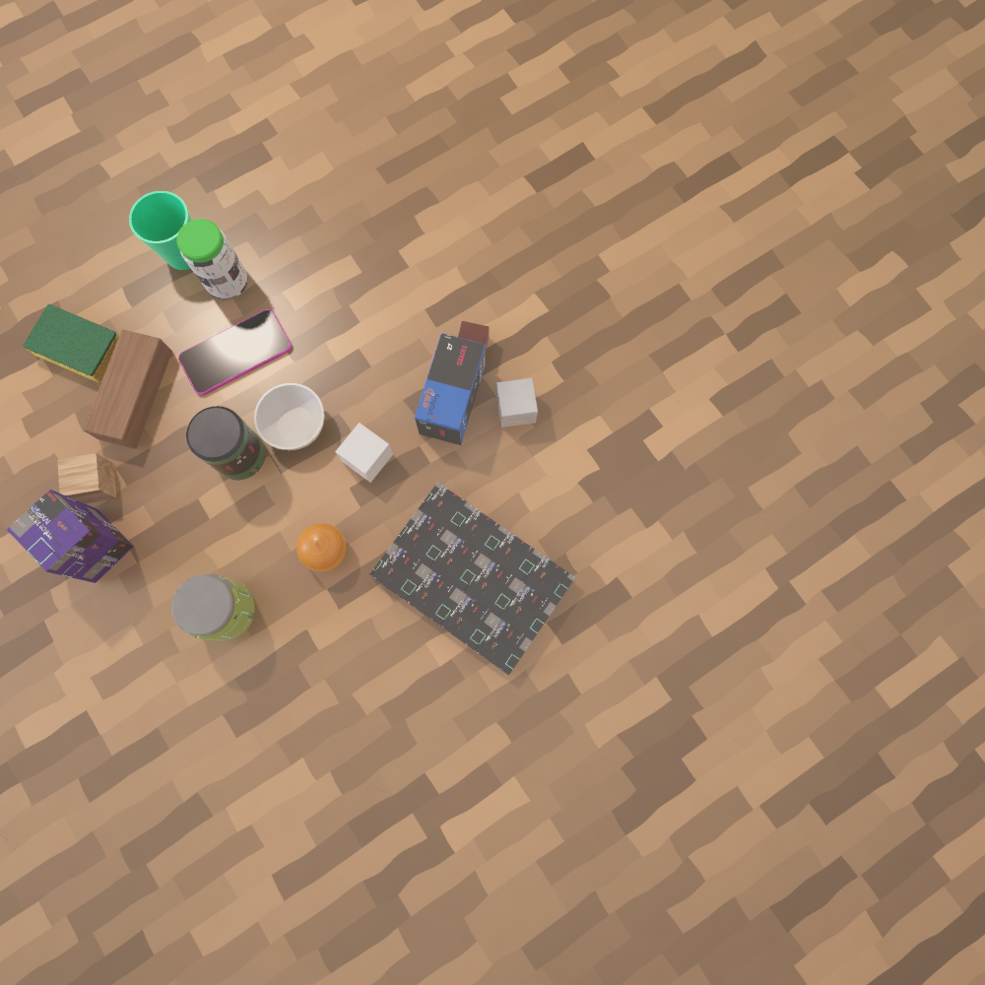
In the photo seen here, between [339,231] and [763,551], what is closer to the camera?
[763,551]

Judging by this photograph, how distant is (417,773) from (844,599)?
2.040 ft

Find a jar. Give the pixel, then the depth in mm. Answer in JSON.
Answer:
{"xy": [212, 258], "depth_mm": 1063}

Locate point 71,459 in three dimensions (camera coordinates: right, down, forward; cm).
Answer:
(-56.6, -4.4, 106.1)

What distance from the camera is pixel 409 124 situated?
1.240 m

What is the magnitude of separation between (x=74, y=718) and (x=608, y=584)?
2.392 ft

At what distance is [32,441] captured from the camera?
44.08 inches

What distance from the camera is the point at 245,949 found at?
38.49 inches

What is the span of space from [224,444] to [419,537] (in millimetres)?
279

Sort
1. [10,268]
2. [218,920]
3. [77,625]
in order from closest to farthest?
[218,920], [77,625], [10,268]

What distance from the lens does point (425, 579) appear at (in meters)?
1.056

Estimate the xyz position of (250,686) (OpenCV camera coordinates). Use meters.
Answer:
(-0.321, 0.257, 1.048)

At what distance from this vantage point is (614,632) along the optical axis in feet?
3.502

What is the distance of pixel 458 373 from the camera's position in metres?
1.066

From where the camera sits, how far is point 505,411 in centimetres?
108.3

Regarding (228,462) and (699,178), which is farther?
(699,178)

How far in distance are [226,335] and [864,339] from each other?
93.7 centimetres

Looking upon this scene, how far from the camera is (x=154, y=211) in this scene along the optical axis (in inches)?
44.37

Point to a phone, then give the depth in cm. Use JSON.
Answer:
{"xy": [234, 352], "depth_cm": 114.4}
